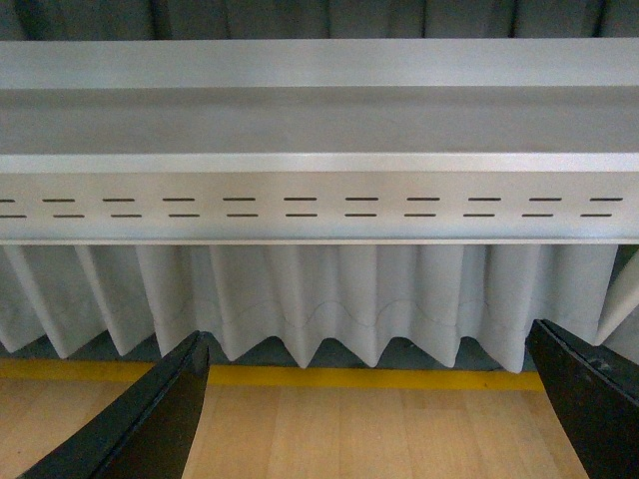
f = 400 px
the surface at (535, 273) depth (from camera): 0.72 m
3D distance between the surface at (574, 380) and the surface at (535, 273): 0.73 m
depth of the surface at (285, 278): 0.74 m
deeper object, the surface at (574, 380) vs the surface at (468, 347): The surface at (468, 347)
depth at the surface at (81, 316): 0.79 m
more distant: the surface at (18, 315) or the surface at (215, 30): The surface at (18, 315)
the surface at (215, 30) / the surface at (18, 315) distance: 0.68 m
